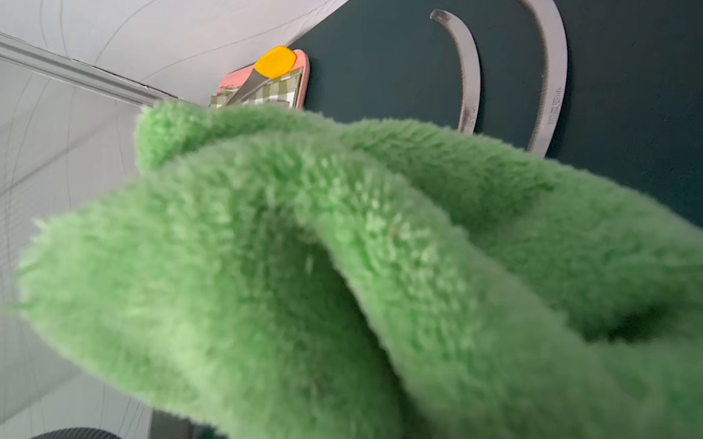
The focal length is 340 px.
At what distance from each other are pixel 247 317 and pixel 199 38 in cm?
61.8

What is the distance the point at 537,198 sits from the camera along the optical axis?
7.7 cm

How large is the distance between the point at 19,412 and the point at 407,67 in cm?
76.4

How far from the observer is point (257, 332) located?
0.178ft

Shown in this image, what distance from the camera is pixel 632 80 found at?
8.52 inches

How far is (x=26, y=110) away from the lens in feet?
1.847

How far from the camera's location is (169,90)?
0.706 metres

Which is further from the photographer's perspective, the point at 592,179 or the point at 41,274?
the point at 592,179

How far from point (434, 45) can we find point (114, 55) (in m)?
0.583

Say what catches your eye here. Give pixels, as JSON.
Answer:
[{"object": "rag", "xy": [369, 273]}]

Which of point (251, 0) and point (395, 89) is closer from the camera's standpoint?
point (395, 89)

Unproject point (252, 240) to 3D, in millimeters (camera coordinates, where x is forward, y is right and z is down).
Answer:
(53, -16, 3)

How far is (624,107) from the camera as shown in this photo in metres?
0.218

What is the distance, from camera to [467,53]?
0.298m

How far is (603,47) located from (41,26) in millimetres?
739

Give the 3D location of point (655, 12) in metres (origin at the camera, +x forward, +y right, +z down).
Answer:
(0.213, 0.187, -0.119)

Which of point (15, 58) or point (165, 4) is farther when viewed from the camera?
point (15, 58)

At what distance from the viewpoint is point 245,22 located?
1.655 feet
